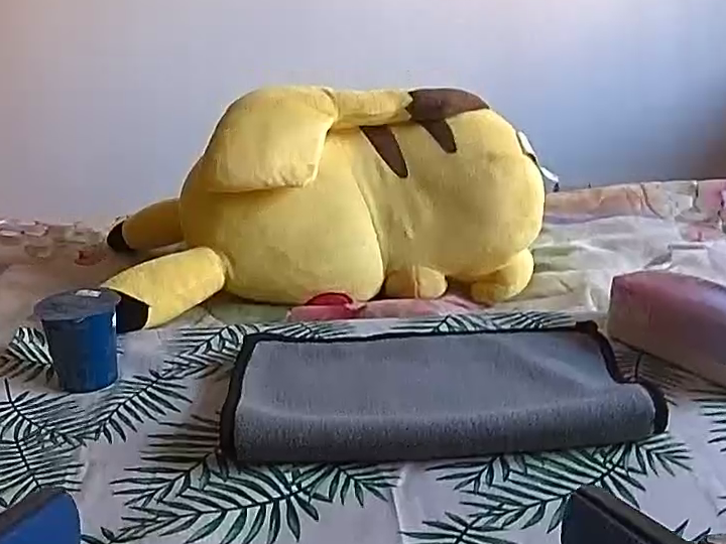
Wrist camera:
Which way would a fan aimed from the yellow plush toy at the blue cup push the air, left or right as seen by the camera?
1. left
2. right
1. left
Which vertical line of a 3x3 composition grid lies closer to the blue cup: right or left?
1. left
2. right
1. left
